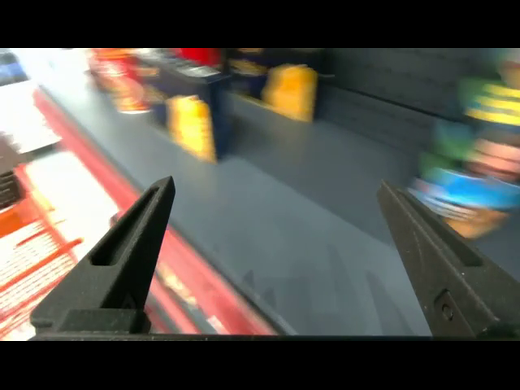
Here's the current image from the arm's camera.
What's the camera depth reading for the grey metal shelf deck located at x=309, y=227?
265 millimetres
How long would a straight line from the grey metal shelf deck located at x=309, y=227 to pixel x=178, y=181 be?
162 millimetres
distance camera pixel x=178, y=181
316 millimetres
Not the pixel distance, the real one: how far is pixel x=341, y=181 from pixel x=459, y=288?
244 millimetres
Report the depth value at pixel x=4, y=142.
458 millimetres
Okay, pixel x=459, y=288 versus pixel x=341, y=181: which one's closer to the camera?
Pixel x=459, y=288
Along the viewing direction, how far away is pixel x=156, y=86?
353 millimetres
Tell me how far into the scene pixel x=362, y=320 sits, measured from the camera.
205 millimetres
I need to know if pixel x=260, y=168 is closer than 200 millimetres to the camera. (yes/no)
No
